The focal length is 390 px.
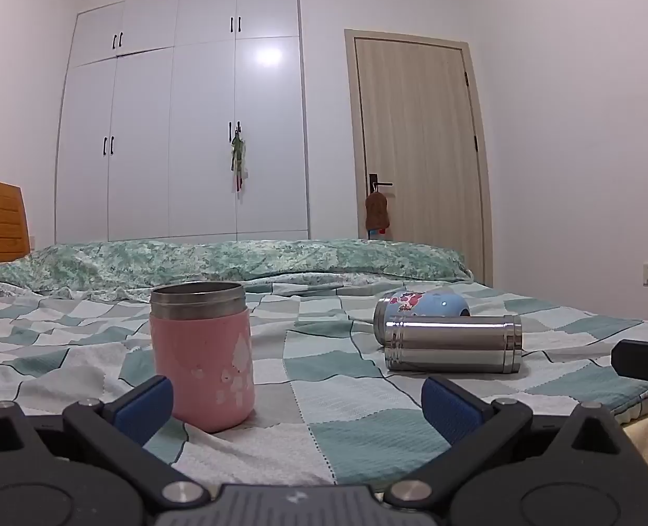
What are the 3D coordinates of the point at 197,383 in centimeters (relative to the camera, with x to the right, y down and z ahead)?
(-9.3, 8.9, 26.8)

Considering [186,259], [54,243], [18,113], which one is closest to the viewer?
[186,259]

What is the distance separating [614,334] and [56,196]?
9.573 ft

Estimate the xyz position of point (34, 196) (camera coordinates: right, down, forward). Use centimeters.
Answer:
(-182.0, -45.1, 195.8)

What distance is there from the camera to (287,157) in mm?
2367

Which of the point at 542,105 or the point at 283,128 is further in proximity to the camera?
the point at 283,128

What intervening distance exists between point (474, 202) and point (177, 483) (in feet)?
8.87

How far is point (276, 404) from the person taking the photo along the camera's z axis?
33.2cm

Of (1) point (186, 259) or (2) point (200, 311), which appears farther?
(1) point (186, 259)

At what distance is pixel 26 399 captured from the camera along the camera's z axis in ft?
0.91

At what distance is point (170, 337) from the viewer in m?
0.27

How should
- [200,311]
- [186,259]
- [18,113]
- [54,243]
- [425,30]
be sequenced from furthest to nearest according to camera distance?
[425,30] → [54,243] → [18,113] → [186,259] → [200,311]

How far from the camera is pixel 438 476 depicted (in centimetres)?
6.4

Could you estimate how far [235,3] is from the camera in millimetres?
2304

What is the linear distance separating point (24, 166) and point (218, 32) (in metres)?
1.57

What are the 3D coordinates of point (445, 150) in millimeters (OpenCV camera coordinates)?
(822, -760, 2477)

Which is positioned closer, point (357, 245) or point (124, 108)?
point (357, 245)

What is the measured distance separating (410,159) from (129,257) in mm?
1847

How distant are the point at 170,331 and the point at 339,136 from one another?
230.7cm

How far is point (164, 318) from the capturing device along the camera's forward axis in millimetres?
271

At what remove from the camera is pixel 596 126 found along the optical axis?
4.720 feet

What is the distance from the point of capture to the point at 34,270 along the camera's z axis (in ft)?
3.74

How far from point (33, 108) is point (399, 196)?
2470mm
